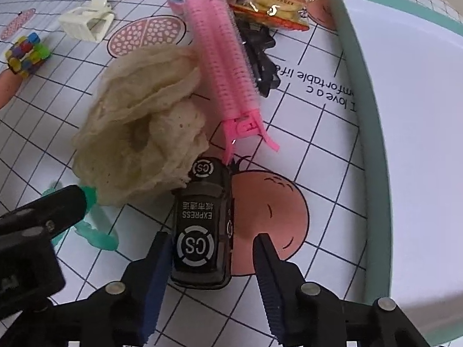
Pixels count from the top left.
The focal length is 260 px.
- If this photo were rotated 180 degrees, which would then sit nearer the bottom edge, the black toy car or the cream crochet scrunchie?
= the cream crochet scrunchie
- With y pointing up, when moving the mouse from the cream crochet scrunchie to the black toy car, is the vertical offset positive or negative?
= negative
